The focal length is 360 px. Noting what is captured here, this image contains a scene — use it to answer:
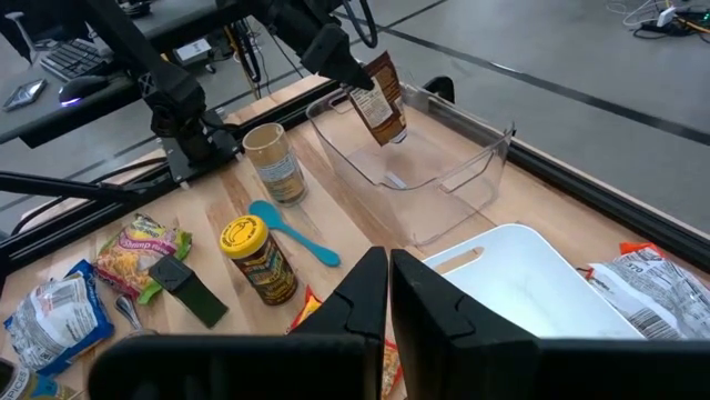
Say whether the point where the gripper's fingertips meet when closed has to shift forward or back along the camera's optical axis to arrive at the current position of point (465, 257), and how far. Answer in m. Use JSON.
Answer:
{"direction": "forward", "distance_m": 0.236}

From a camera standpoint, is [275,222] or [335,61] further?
[275,222]

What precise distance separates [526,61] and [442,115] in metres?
2.35

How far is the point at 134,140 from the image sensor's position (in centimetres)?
282.0

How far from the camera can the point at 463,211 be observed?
0.44 meters

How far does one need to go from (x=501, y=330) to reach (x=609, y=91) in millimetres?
2566

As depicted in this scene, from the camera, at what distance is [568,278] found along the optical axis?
29.4 centimetres

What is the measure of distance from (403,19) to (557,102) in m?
2.04

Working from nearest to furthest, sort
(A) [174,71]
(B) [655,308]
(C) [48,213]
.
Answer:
1. (B) [655,308]
2. (A) [174,71]
3. (C) [48,213]

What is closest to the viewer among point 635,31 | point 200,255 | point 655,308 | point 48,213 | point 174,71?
point 655,308

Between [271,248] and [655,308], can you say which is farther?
[271,248]

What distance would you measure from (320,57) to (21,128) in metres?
0.94

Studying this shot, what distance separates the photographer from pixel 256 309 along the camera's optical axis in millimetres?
428

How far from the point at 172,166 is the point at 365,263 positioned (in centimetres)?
66.4

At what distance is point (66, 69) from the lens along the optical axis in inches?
41.60

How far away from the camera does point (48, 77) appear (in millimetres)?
1114

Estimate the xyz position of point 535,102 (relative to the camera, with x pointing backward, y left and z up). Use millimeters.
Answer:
(-2161, -1085, 596)

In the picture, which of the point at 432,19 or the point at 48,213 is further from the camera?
the point at 432,19

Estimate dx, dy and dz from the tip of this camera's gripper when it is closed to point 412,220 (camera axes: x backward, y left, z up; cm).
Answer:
(-29.9, -5.4, -0.3)

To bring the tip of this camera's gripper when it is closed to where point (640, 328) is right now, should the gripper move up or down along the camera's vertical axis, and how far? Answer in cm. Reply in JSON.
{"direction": "down", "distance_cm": 8.0}

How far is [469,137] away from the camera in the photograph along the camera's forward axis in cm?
55.6

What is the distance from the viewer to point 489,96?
231.9 cm

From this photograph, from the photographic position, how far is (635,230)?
1.257ft

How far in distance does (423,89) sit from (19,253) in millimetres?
728

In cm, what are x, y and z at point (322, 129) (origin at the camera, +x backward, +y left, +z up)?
(-67.8, 6.2, 13.6)

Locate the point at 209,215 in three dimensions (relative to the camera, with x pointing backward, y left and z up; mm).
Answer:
(-574, 233, -21)

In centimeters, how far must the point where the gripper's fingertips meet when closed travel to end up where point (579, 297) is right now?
25.3
